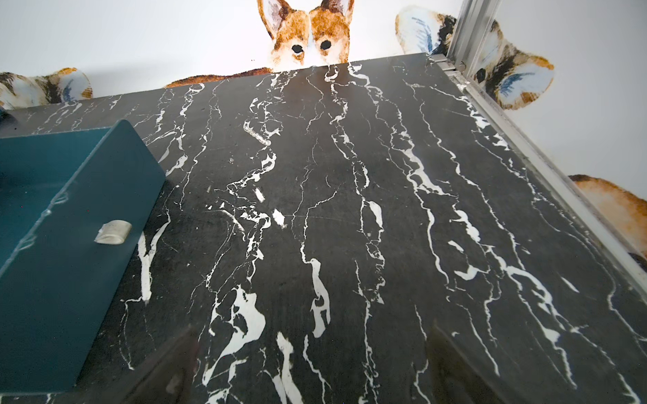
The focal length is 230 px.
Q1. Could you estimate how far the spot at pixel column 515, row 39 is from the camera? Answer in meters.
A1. 0.326 meters

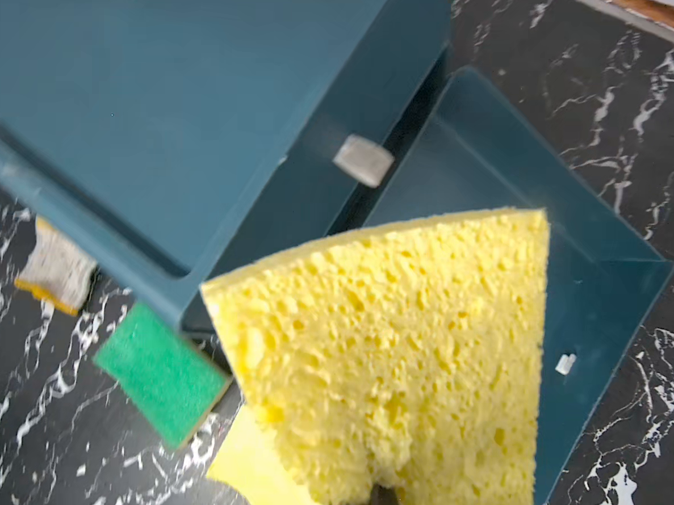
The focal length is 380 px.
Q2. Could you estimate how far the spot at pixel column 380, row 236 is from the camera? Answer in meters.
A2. 0.074 meters

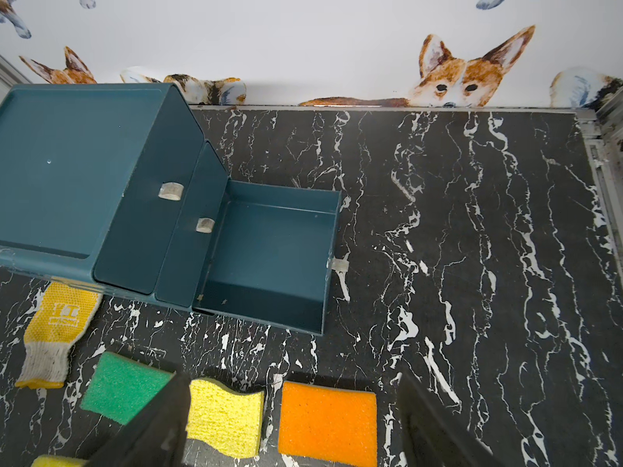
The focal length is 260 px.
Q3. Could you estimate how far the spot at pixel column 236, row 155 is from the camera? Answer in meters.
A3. 0.496 meters

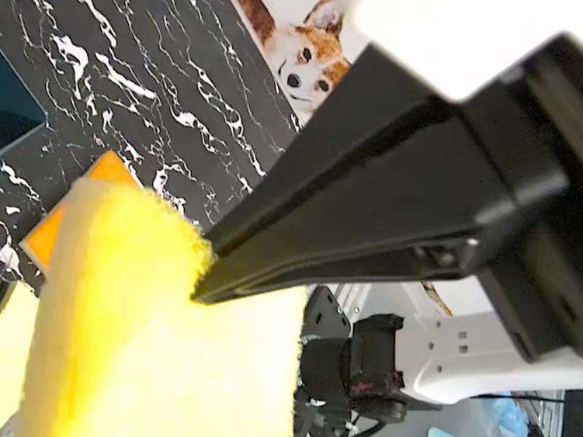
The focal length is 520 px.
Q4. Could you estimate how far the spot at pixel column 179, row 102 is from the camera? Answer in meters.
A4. 0.534 meters

